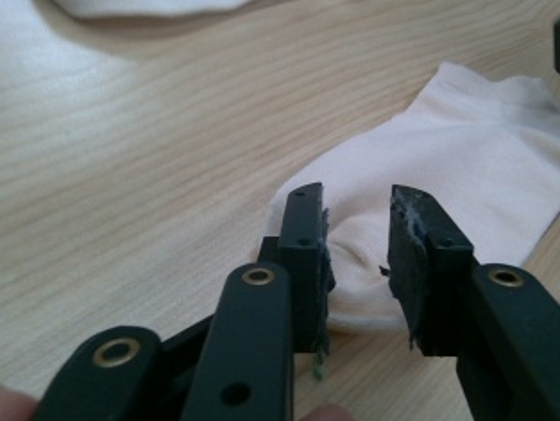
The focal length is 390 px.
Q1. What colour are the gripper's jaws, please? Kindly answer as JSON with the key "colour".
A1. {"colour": "black"}

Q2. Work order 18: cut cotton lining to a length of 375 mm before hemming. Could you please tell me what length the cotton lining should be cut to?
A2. The cotton lining should be cut to a length of 375 mm.

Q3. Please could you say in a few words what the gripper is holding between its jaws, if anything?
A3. Nothing; the jaws are open

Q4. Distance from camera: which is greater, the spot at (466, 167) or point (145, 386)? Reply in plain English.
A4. Looks like the spot at (466, 167).

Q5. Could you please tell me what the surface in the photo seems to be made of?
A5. The surface seems to be made of light wood or a wood-look material.

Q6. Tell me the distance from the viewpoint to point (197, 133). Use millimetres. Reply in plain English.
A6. About 147 mm from the camera.

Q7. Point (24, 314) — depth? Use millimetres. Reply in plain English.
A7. Close to 103 mm.

